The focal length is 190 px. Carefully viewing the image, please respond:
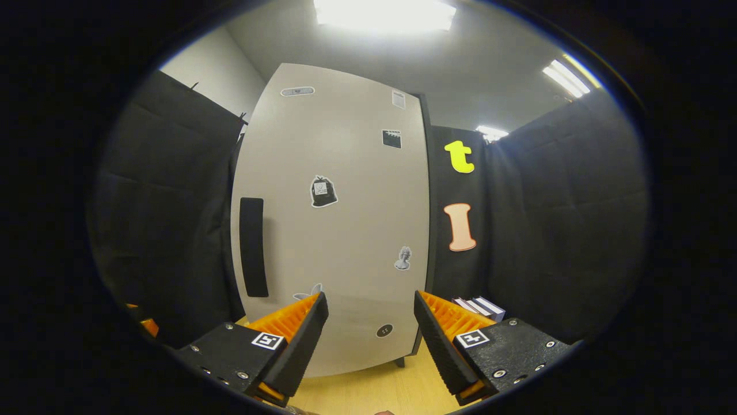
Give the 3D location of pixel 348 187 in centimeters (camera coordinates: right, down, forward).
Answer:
(-3.5, -4.6, 30.6)

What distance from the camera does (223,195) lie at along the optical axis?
28.19 inches

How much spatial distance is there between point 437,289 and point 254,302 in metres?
0.930

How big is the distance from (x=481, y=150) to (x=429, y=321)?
53.89 inches

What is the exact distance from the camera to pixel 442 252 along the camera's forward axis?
91.3 cm

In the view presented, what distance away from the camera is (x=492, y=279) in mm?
827

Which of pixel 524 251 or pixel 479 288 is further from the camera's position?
pixel 479 288

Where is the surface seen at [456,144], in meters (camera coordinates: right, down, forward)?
(0.603, -0.529, 1.089)

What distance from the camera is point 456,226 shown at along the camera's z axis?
942 millimetres

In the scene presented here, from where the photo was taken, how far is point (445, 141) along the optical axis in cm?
109.8

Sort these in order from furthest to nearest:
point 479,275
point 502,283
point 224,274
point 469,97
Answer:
point 469,97
point 479,275
point 502,283
point 224,274

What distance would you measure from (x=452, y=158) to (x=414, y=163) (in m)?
0.874

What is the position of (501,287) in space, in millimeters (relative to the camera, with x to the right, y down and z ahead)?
(748, 486, 754)

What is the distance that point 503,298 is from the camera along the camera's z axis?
2.325 feet

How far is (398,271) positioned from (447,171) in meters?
0.909

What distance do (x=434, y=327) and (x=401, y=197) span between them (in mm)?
282

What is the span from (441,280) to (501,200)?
0.645m

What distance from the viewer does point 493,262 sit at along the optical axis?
0.862m

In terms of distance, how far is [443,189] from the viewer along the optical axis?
100.0cm

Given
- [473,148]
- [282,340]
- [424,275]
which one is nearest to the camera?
[282,340]

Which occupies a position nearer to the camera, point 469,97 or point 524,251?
point 524,251

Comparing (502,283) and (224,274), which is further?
(502,283)

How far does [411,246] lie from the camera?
0.353m
